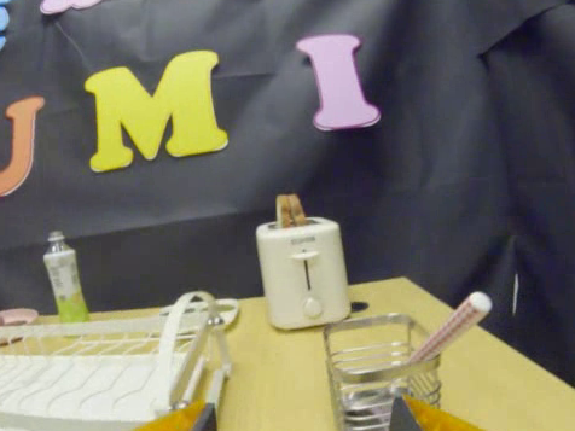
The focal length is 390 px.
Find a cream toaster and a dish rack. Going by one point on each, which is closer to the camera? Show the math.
Cream toaster: pixel (303, 272), depth ≈ 54.0 cm
Dish rack: pixel (41, 378), depth ≈ 38.1 cm
Depths: 38.1 < 54.0
Closer to the camera: dish rack
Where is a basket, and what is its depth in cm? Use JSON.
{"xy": [373, 384], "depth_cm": 22.0}
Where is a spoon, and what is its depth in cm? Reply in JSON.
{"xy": [452, 326], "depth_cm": 18.9}
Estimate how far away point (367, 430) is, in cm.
22.4
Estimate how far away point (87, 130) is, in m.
0.824
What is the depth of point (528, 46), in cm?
64.4
